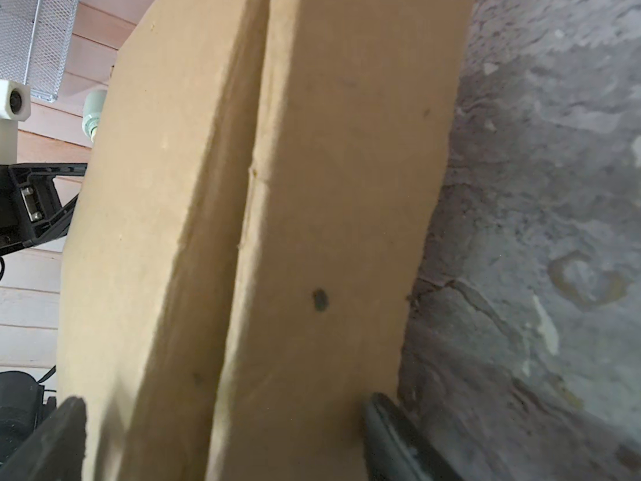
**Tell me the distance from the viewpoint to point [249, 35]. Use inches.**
Approximately 3.0 in.

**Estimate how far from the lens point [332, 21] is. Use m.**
Approximately 0.077 m.

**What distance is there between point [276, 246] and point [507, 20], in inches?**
Approximately 4.1 in.

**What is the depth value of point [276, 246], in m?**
Approximately 0.079 m.

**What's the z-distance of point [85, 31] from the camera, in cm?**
Approximately 60.9 cm.

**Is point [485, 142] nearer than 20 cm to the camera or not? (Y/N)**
Y.

